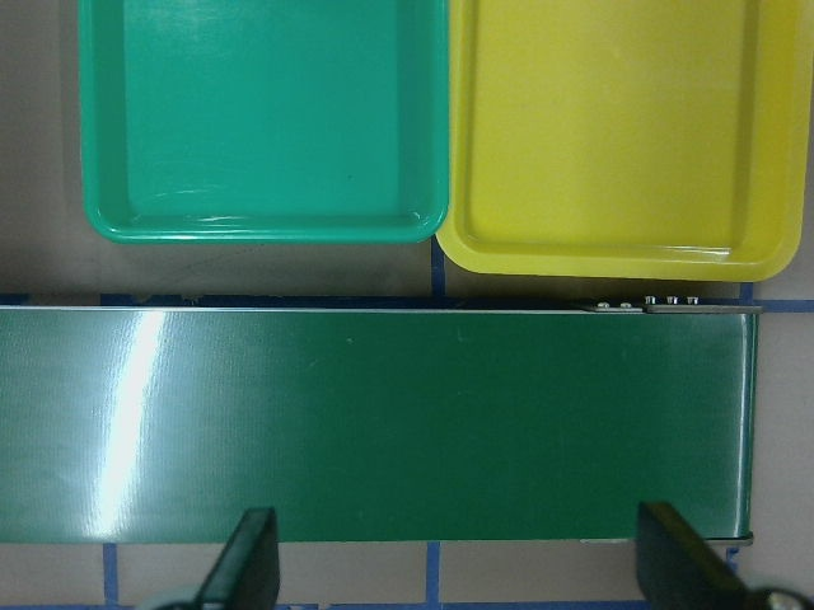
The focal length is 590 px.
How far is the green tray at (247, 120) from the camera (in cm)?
39.8
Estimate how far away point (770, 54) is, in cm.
42.6
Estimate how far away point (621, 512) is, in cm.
38.4
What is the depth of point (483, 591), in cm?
45.8
